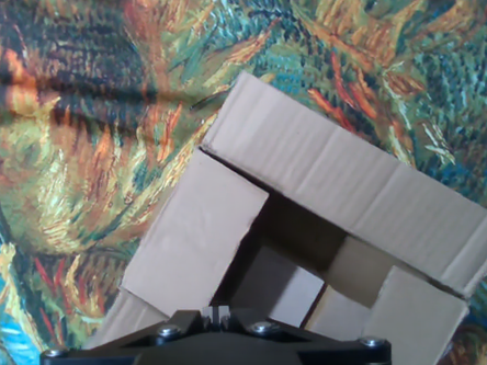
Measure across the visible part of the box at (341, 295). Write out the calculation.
True span ≈ 20.5 cm
Endpoints: (169, 197), (440, 352)
Span in the image = √((440 - 169)² + (352 - 197)²) = 312 px
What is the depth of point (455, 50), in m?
0.458
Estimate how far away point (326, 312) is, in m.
0.400
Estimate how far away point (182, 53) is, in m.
0.458
